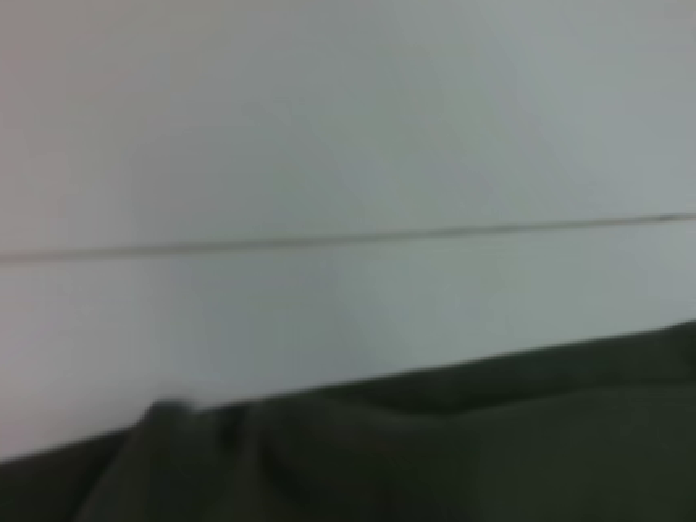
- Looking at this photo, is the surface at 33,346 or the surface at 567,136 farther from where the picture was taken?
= surface at 567,136
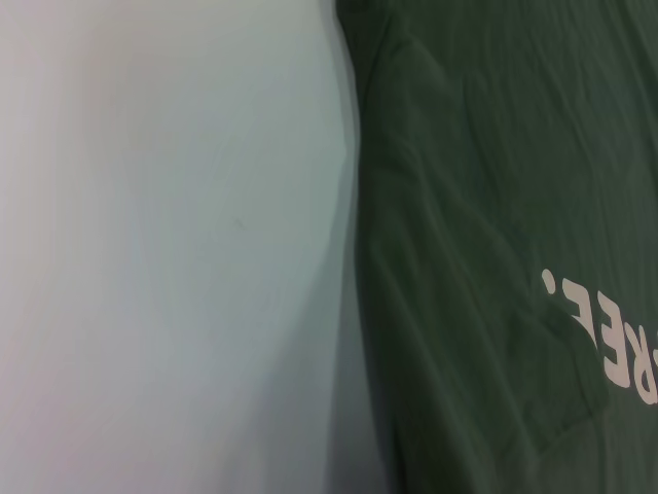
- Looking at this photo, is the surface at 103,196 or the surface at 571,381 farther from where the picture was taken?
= surface at 571,381
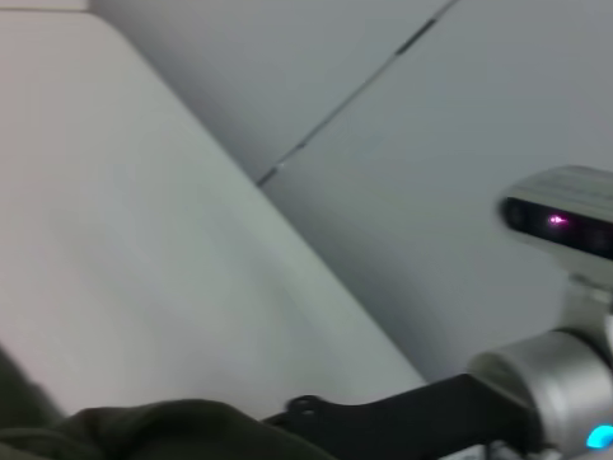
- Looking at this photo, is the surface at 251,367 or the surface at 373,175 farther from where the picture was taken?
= surface at 373,175
